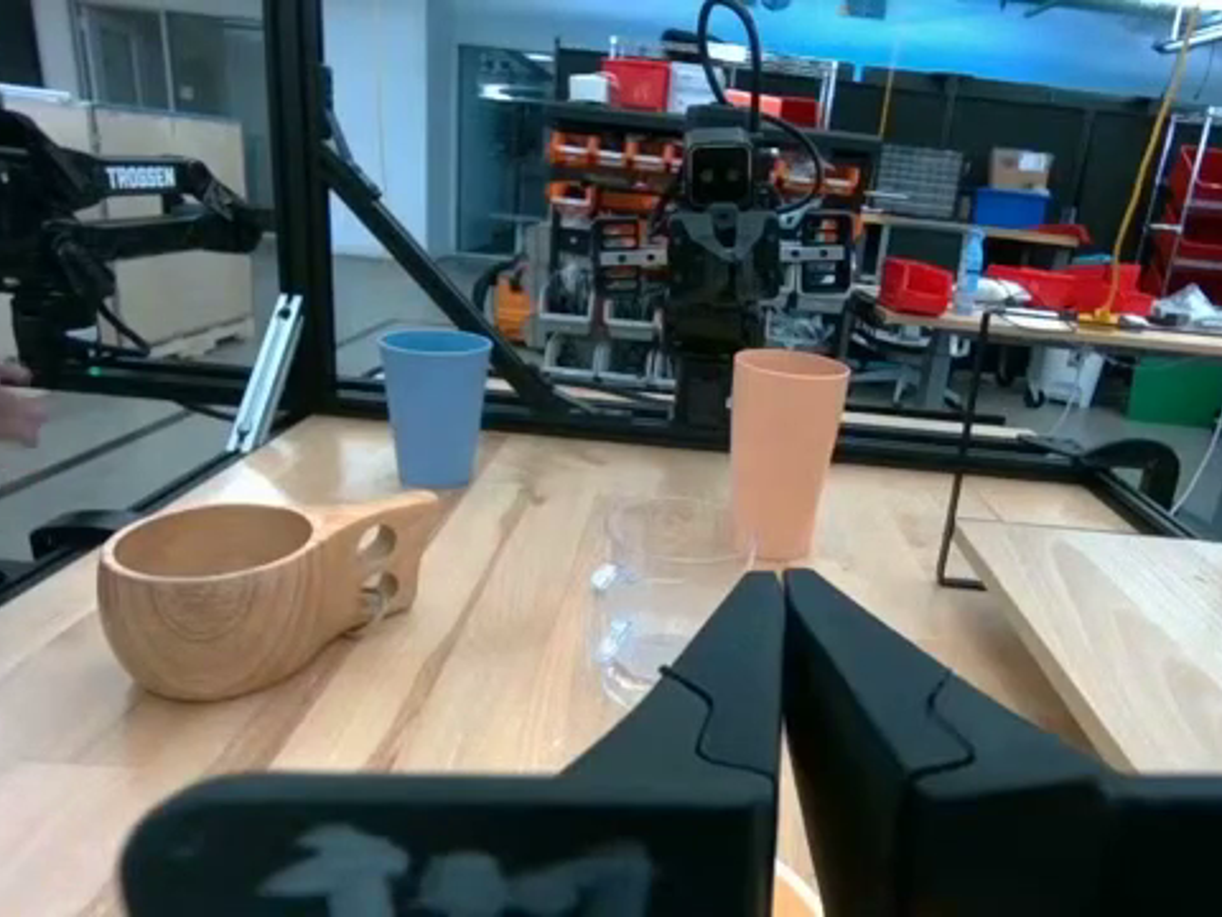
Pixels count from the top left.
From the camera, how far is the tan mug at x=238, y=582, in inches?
13.4 inches
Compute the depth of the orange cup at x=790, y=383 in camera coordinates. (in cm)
50.4 centimetres
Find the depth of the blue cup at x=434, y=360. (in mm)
570 millimetres
